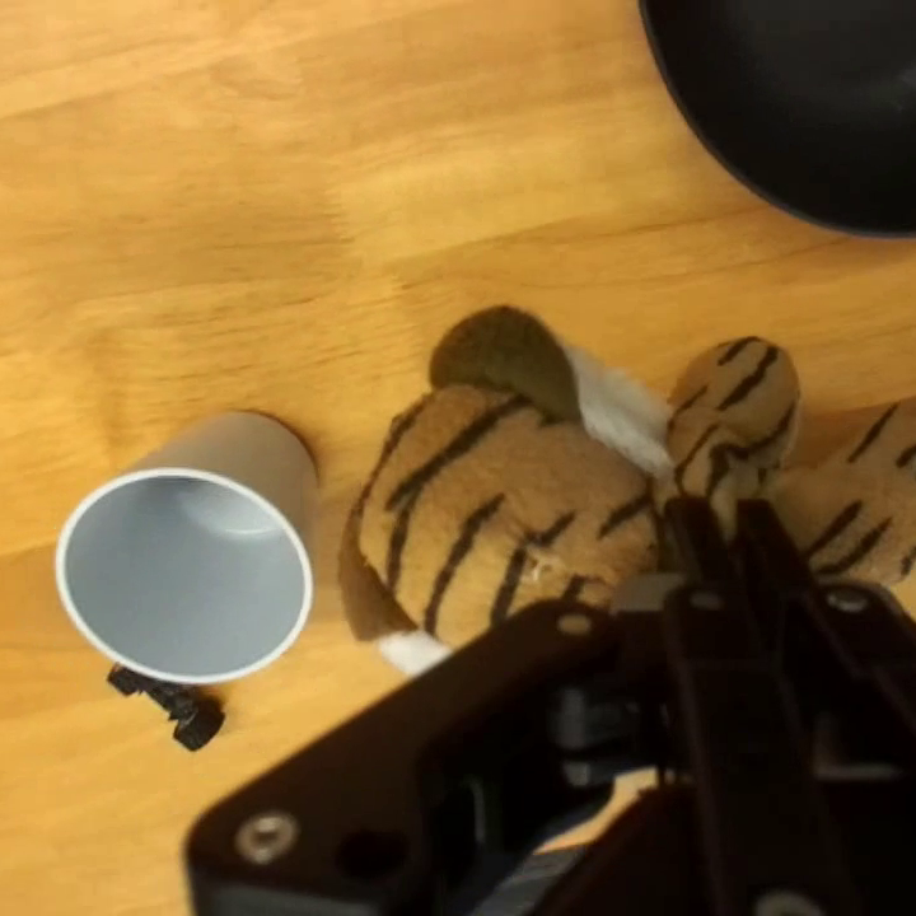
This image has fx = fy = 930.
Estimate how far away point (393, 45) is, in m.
0.32
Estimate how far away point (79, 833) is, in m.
0.45
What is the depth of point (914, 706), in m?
0.10
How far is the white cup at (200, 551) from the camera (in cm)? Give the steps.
Physical size ≈ 8.2 cm
Edge pixels: (139, 460), (273, 659)
Apparent size = √((273 − 139)² + (659 − 460)²) = 240 px
Distance = focal length × physical size ÷ apparent size = 930 × 8.2 ÷ 240 = 31.8 cm
